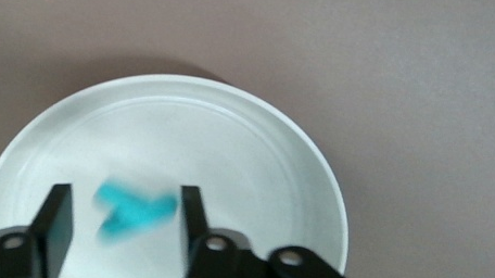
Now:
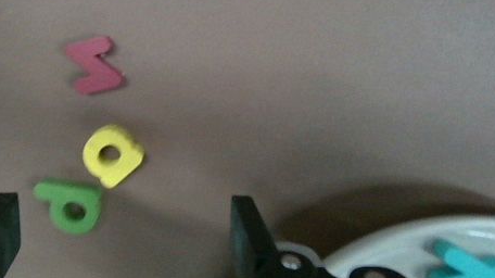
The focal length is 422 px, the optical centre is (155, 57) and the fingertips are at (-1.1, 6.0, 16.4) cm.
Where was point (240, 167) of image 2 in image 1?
[12, 22]
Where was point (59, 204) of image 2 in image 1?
out of view
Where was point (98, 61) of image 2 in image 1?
out of view
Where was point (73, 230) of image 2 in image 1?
out of view
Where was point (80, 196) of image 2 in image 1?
out of view
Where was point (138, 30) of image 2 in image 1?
out of view
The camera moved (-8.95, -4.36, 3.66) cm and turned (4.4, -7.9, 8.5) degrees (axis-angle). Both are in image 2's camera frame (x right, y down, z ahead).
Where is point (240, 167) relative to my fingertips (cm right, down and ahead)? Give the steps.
In image 1: (12, 22)
Lens distortion: small
Corrected for the turn = (12, 22) rotated by (-4.4, 7.9, -8.5) degrees = (73, 72)
Shift in x = 73 - 240 = -167 px
Pixels from centre = 73 - 155 = -82 px
Depth = (focal length * move right - pixels from centre * move ahead) / shift = (422 * (-8.95) - (-82) * 3.66) / (-167) = (-3776.9 - (-300.12)) / (-167) = -3476.78 / (-167) = 20.8 cm
Right of the camera = (x - centre x) * depth / focal length = (240 - 155) * 20.8 / 422 = 4.2 cm
Down from the camera = (y - centre y) * depth / focal length = (167 - 57) * 20.8 / 422 = 5.4 cm
Offset = (right, down, depth) - fingertips = (4.2, 5.4, 20.8) - (-1.1, 6.0, 16.4) = (5.3, -0.6, 4.4) cm
Between the fingers? no
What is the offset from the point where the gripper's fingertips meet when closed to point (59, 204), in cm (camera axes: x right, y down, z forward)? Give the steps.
In image 1: out of view, so can't triangulate
Depth: about 20.7 cm
Right of the camera = (x - centre x) * depth / focal length = (59 - 155) * 20.7 / 422 = -4.7 cm
Down from the camera = (y - centre y) * depth / focal length = (204 - 57) * 20.7 / 422 = 7.2 cm
Offset = (right, down, depth) - fingertips = (-4.7, 7.2, 20.7) - (-1.1, 6.0, 16.4) = (-3.6, 1.2, 4.3) cm
Between the fingers? no
